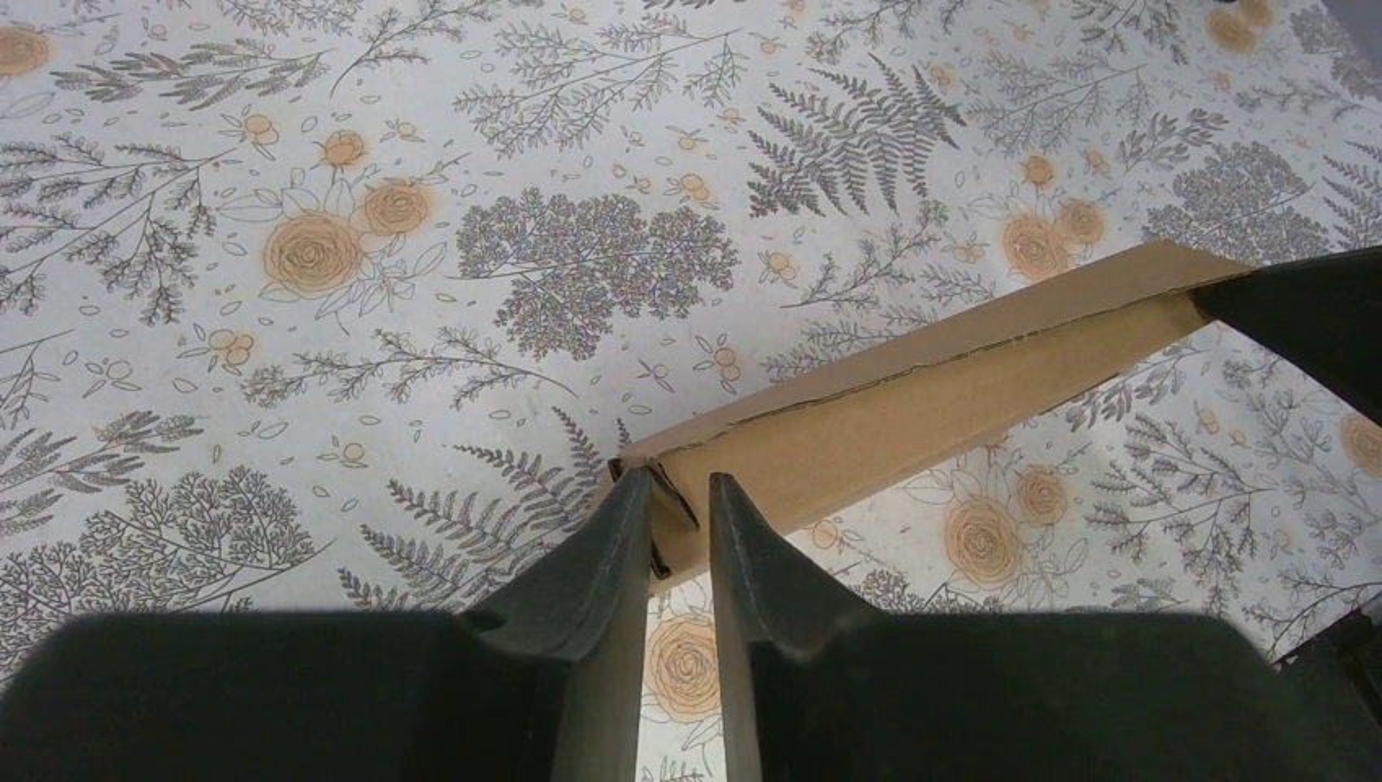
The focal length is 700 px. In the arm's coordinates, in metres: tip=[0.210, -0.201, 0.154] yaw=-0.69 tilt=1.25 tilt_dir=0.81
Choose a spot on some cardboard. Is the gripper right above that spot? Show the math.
Cardboard: pixel (836, 432)
Spot straight below the gripper: (673, 500)
Offset right in the picture ≈ 0.042 m
Offset up in the picture ≈ 0.019 m
Picture right, in the arm's axes = (cos(yaw), sin(yaw)) = (cos(-0.69), sin(-0.69)) = (0.771, -0.637)
Picture up, in the arm's axes = (-sin(yaw), cos(yaw)) = (0.637, 0.771)
Move = offset right × picture right + offset up × picture up = 0.042 × (0.771, -0.637) + 0.019 × (0.637, 0.771) = (0.044, -0.012) m
Goal = tip + move = (0.210, -0.201) + (0.044, -0.012) = (0.254, -0.213) m
Distance to move = √(0.044² + (-0.012)²) = 0.046 m
Lined up (within 0.02 m)? 0.046 ≥ 0.02, so no
